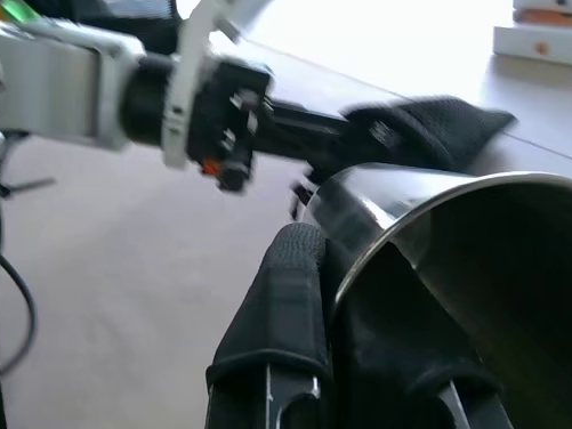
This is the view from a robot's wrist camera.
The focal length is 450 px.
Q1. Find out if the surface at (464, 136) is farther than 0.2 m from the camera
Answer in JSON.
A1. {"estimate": true}

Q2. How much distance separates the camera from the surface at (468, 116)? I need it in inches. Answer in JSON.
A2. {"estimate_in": 12.9}

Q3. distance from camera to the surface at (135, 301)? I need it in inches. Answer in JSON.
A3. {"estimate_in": 12.9}

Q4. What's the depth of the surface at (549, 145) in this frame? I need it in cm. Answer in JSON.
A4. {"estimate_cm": 31.4}

